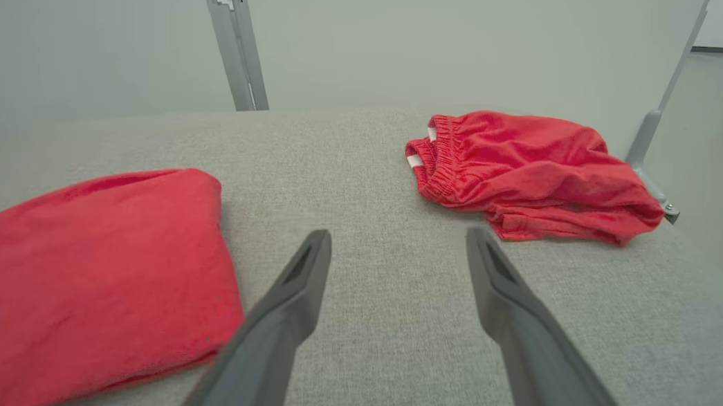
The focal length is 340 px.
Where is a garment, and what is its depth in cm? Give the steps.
Location: (526, 169)
Edges: (412, 166), (646, 190)
Apparent size = sqrt((646 - 412)**2 + (190 - 166)**2) = 235 px
True size ~ 18.5 cm
Distance = focal length * true size / apparent size = 340 * 18.5 / 235 = 26.8 cm
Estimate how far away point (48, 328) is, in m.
0.158
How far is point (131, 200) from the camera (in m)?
0.216
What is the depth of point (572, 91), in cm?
79.7
